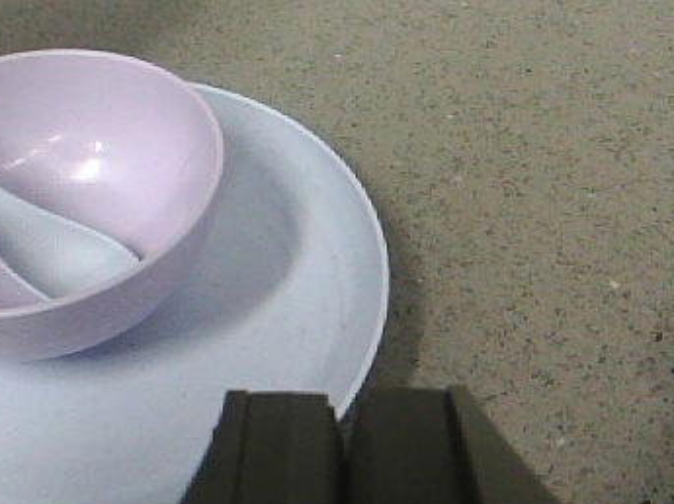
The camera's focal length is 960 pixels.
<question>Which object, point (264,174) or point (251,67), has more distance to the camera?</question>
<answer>Point (251,67) is the farther one.</answer>
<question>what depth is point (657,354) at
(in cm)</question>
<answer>It's about 36.1 centimetres away.</answer>
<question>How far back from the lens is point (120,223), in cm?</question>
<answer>Estimated at 39.5 centimetres.</answer>
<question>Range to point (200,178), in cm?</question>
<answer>It's 35.4 centimetres away.</answer>
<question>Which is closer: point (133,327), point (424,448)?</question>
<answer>Point (424,448) is closer.</answer>
